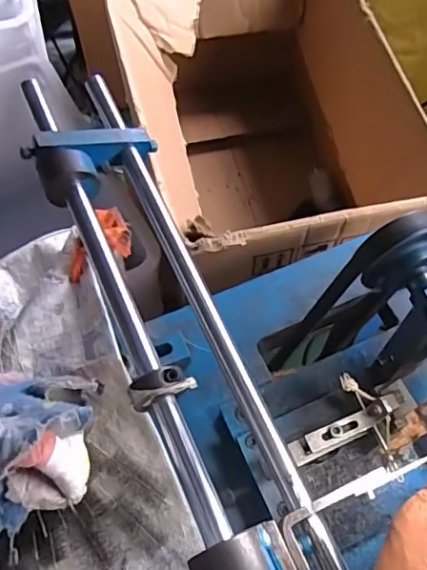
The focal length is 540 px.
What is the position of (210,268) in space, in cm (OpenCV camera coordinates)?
(-0.2, -1.6, 56.4)

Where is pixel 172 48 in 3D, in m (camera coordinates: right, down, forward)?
(-0.055, -0.336, 0.793)

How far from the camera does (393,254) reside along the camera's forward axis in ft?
1.160

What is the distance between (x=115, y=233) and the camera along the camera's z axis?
47.4cm

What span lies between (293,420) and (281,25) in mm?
714

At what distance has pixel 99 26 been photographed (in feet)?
4.533

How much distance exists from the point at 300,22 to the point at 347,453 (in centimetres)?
73.0

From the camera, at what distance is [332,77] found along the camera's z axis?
78.9 cm

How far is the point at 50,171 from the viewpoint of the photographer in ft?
1.249

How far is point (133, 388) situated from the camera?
308 millimetres

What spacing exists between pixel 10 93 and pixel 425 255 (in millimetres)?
701

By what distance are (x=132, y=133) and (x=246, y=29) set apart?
0.567 metres

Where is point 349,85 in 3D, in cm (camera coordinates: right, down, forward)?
(19.1, -27.6, 75.4)

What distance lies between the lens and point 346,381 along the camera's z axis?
352mm

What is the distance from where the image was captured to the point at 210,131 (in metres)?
0.971

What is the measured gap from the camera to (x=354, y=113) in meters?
0.744
